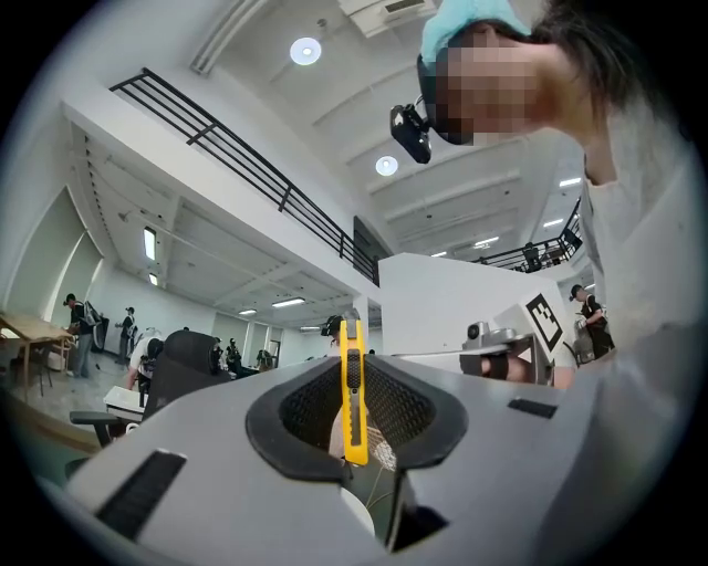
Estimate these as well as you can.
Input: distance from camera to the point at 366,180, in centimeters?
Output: around 456.0 cm
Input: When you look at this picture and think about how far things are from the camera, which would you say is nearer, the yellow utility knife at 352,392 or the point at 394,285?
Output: the yellow utility knife at 352,392
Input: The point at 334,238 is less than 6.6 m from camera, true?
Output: yes
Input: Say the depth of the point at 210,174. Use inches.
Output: around 50.7 in
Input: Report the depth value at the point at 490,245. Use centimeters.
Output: around 575.4 cm
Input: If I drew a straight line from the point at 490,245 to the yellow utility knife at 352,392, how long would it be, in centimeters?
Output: around 824.3 cm
